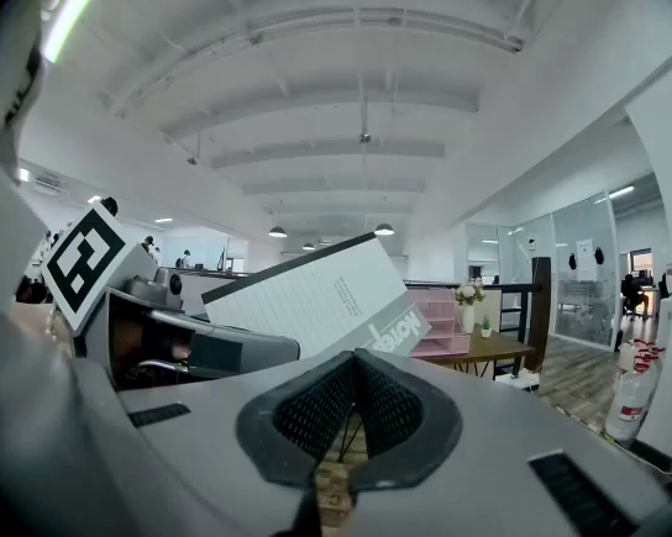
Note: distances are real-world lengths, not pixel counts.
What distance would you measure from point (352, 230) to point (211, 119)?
4.744 meters

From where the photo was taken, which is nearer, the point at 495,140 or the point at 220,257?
the point at 495,140

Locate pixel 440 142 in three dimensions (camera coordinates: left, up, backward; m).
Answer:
(-1.985, 2.442, -2.810)

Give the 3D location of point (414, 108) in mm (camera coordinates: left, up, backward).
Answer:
(-1133, 2419, -2078)

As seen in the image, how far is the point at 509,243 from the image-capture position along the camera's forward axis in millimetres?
3167

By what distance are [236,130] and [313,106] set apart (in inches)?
64.21

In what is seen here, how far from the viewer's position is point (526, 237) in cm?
269.9

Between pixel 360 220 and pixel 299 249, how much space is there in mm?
2338

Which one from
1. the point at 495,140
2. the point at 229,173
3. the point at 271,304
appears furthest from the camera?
the point at 229,173

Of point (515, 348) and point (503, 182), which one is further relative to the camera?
point (503, 182)

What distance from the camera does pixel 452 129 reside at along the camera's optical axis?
2367mm

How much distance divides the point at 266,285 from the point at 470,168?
11.062 feet

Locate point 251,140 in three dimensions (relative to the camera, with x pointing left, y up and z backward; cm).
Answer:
(176.6, 254.5, -314.6)

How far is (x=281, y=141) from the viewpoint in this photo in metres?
3.250

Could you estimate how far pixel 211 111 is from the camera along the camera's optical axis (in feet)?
7.308

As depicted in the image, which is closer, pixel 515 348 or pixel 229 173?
pixel 515 348

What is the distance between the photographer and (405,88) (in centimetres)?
182.0

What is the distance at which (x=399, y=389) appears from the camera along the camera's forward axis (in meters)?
0.067

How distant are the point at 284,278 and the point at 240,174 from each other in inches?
210.75

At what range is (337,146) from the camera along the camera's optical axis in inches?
133.22

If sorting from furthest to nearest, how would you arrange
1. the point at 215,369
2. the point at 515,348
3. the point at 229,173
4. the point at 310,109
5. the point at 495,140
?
1. the point at 229,173
2. the point at 310,109
3. the point at 495,140
4. the point at 515,348
5. the point at 215,369

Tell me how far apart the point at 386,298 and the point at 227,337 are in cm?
15.1

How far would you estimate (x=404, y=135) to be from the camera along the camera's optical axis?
2783 millimetres
